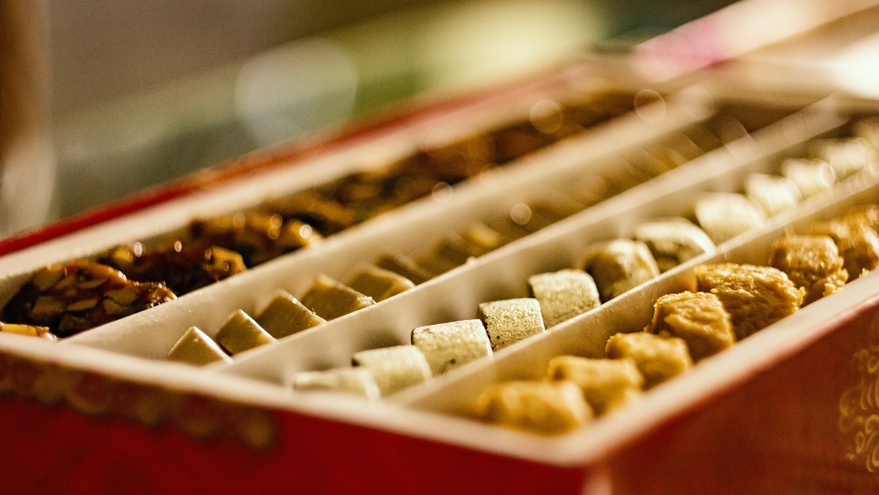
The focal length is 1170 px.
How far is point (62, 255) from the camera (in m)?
0.342
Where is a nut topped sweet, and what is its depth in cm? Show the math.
Position in the image: (751, 294)
Endpoints: (696, 277), (798, 308)
Span in the image = √((798 − 696)² + (308 − 277)²) = 107 px
True span ≈ 2.7 cm
Distance from the camera = focal length × true span ÷ span in the image = 1170 × 2.7 ÷ 107 = 29.5 cm
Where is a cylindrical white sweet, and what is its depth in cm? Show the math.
Position in the image: (339, 382)
Endpoints: (293, 378), (377, 385)
Span in the image = √((377 − 293)² + (385 − 378)²) = 84 px
True span ≈ 1.9 cm
Distance from the camera = focal length × true span ÷ span in the image = 1170 × 1.9 ÷ 84 = 26.5 cm
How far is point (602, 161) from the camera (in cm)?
46.1
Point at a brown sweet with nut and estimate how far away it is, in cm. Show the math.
Position in the image: (175, 263)
Endpoints: (98, 260), (245, 267)
Span in the image = √((245 − 98)² + (267 − 260)²) = 147 px
True span ≈ 4.4 cm
Distance from the camera = focal length × true span ÷ span in the image = 1170 × 4.4 ÷ 147 = 35.0 cm
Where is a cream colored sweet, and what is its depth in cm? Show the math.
Position in the image: (535, 406)
Endpoints: (476, 403), (591, 409)
Span in the image = √((591 − 476)² + (409 − 403)²) = 115 px
True span ≈ 2.4 cm
Distance from the camera = focal length × true span ÷ span in the image = 1170 × 2.4 ÷ 115 = 24.4 cm
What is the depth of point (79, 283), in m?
0.328
